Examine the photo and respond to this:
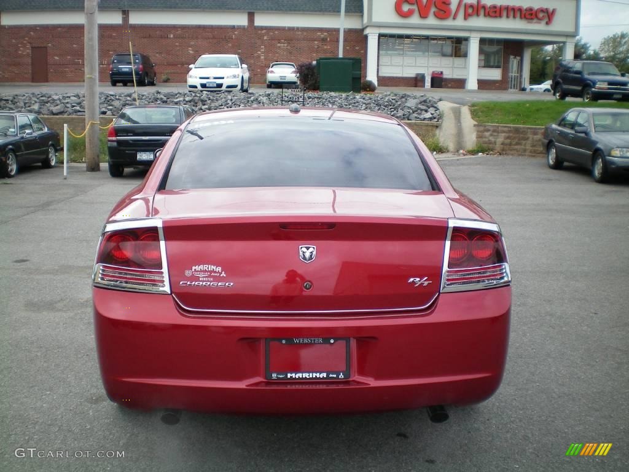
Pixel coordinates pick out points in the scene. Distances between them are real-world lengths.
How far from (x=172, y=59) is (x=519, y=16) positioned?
2301 centimetres

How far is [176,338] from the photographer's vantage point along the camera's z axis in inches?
119

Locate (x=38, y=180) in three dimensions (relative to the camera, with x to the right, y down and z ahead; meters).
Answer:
(-6.25, -1.24, 15.83)

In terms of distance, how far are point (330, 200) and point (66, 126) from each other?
50.4 ft

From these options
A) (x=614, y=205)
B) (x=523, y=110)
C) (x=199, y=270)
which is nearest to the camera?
(x=199, y=270)

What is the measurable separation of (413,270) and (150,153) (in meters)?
13.7

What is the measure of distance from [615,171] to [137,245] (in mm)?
13666

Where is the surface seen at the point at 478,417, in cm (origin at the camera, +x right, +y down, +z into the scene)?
(93, 103, 396)

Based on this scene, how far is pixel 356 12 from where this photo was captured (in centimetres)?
4584

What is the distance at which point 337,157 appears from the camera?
398 centimetres

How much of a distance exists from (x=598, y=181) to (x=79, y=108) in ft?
54.7

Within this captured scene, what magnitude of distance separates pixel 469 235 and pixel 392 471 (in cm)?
118

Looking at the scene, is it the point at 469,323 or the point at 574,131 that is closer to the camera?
the point at 469,323

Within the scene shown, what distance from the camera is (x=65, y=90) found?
32875 mm

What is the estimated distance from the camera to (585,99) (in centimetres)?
2891

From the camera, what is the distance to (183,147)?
4148mm

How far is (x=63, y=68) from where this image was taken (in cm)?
4791

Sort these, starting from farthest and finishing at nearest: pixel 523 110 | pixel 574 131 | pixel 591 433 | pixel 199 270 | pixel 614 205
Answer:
pixel 523 110 → pixel 574 131 → pixel 614 205 → pixel 591 433 → pixel 199 270

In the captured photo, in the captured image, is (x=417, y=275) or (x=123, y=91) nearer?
(x=417, y=275)

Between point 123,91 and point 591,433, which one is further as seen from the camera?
point 123,91

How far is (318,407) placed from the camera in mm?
3072

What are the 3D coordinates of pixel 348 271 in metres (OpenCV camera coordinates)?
(0.15, 0.15, 3.05)

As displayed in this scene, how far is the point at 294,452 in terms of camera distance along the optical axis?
11.5 ft
